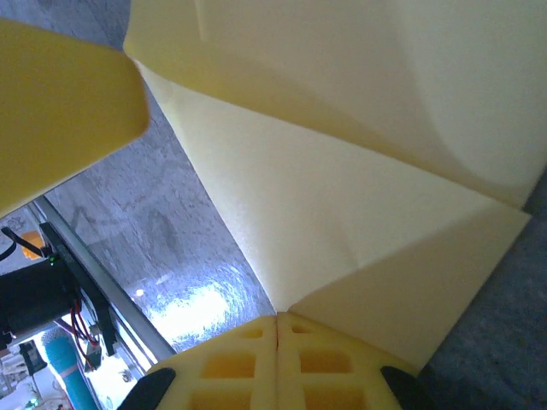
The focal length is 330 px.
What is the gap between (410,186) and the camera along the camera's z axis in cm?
5.2

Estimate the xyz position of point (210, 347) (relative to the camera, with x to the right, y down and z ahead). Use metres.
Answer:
(-0.014, 0.031, 0.073)

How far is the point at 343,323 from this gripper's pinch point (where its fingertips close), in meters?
0.025

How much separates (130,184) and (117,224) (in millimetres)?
46

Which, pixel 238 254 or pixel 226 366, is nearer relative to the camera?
pixel 226 366

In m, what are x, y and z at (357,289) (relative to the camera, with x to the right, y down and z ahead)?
(0.017, 0.017, 0.068)

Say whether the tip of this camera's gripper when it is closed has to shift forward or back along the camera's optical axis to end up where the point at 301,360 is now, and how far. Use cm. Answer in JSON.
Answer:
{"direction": "back", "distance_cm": 2.3}

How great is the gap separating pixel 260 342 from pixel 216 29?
70mm

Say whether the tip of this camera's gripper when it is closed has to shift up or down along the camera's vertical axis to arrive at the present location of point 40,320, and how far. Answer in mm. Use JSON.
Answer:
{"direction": "down", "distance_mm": 78}

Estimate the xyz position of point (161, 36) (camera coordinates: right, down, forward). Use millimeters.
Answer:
(-31, -46, 89)

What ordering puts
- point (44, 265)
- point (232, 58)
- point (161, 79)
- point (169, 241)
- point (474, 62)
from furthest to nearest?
point (44, 265) → point (169, 241) → point (161, 79) → point (232, 58) → point (474, 62)

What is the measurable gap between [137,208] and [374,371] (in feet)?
0.419

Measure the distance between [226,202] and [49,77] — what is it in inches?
2.00

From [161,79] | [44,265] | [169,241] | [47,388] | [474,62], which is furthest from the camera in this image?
[47,388]

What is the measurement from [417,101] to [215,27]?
0.159ft

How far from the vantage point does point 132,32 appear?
10.0 centimetres

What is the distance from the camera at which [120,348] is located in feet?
0.986

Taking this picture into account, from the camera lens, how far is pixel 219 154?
0.286 ft

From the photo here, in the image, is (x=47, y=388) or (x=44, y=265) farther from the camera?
(x=47, y=388)

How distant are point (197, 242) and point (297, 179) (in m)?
0.062

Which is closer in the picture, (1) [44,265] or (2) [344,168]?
(2) [344,168]

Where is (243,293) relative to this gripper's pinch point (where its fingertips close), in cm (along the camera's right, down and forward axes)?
(-1.1, -0.8, 1.2)

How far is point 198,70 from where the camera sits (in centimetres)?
8.3

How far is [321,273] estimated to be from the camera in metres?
0.074

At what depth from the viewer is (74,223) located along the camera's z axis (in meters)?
0.281

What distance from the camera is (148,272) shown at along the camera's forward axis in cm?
17.2

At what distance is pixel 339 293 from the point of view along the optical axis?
0.072 m
